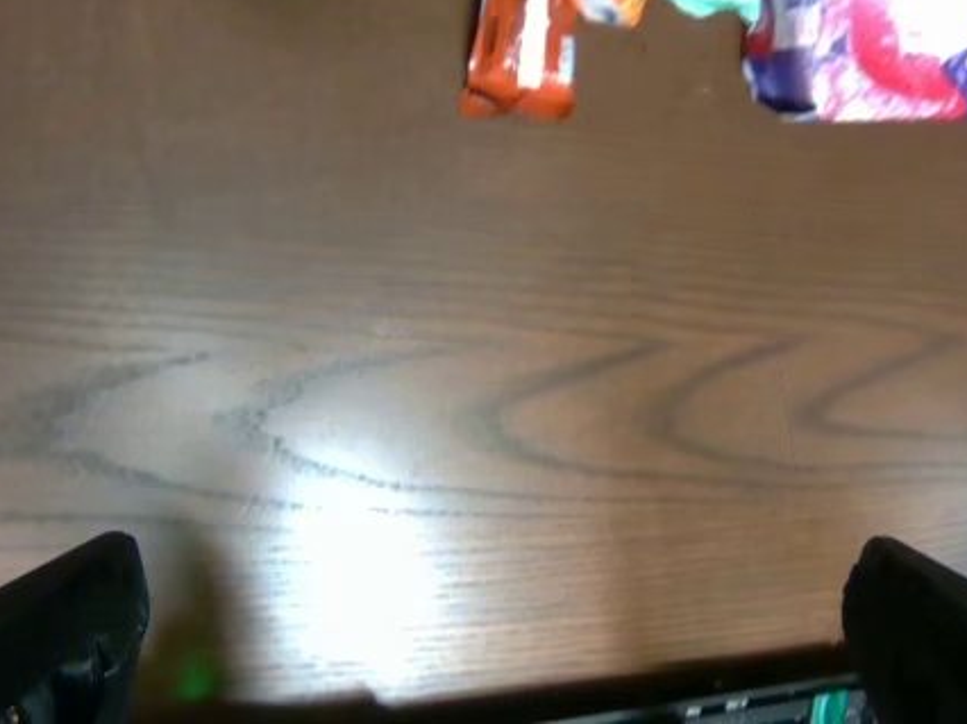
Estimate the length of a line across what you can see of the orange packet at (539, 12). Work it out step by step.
Actual size ≈ 4.0 cm
Endpoints: (480, 11), (575, 14)
Size in pixels = √((575 - 480)² + (14 - 11)²) = 95 px
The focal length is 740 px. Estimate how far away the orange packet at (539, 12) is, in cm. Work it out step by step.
Depth = focal length · actual size / size in pixels = 740 · 4.0 / 95 = 31.2 cm
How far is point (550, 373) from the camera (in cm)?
37.6
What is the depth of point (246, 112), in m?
0.313
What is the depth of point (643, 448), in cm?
39.9
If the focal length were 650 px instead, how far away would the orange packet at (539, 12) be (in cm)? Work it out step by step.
Depth = focal length · actual size / size in pixels = 650 · 4.0 / 95 = 27.4 cm
